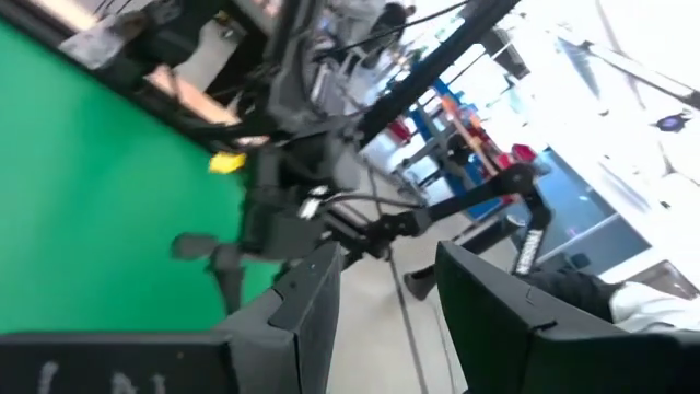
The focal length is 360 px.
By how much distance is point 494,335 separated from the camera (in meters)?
0.070

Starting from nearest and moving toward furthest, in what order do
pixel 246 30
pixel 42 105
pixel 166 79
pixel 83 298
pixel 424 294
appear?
pixel 83 298
pixel 42 105
pixel 166 79
pixel 246 30
pixel 424 294

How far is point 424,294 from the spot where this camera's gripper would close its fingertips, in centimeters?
290.8

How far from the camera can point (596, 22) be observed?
3657 millimetres

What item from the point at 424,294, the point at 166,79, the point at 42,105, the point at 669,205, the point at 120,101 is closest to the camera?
the point at 42,105

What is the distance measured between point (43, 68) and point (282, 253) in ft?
1.450

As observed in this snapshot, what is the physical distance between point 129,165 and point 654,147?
5556 mm

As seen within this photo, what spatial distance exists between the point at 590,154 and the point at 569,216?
0.847 meters

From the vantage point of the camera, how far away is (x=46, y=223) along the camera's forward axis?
36.7cm

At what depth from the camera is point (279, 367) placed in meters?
0.049

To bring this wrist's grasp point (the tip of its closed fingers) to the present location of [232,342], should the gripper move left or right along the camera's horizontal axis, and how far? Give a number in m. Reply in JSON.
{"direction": "left", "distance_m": 0.022}

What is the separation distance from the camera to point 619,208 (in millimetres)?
4518

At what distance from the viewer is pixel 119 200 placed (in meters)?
0.448

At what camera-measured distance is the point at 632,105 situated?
4.326 meters

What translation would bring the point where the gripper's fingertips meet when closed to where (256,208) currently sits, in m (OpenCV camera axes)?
(-0.109, -0.011, 0.255)

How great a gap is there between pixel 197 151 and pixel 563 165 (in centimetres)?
519.8

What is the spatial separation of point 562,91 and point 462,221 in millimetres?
2262

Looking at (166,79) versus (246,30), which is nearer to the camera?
(166,79)

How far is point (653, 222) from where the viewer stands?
435.5 cm

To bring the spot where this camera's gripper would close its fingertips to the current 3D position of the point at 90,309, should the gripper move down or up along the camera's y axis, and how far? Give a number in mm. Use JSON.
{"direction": "down", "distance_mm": 89}

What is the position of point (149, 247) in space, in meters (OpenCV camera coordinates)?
(-0.253, 0.059, 0.437)

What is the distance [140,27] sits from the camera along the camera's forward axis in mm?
529

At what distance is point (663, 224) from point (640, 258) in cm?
48.7

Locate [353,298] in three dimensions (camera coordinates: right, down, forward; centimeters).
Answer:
(0.5, 60.7, 220.5)

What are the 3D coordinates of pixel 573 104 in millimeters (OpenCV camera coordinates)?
(2890, -1257, 4603)

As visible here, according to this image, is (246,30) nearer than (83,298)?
No

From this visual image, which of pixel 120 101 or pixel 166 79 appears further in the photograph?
pixel 166 79
